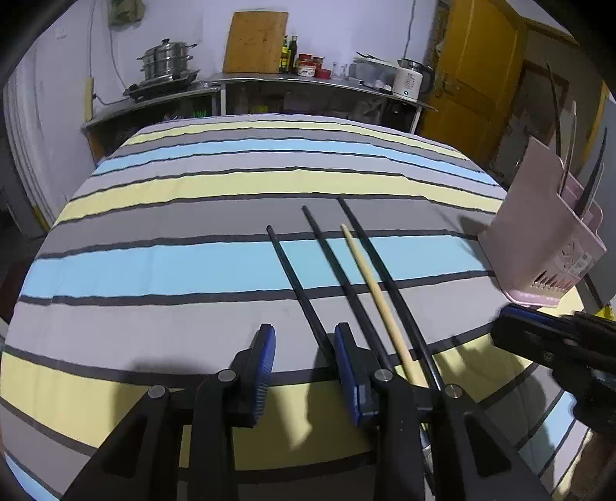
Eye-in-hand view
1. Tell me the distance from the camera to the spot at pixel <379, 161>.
288 mm
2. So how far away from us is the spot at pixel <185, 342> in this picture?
117 mm
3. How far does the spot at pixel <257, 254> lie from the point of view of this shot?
163 mm
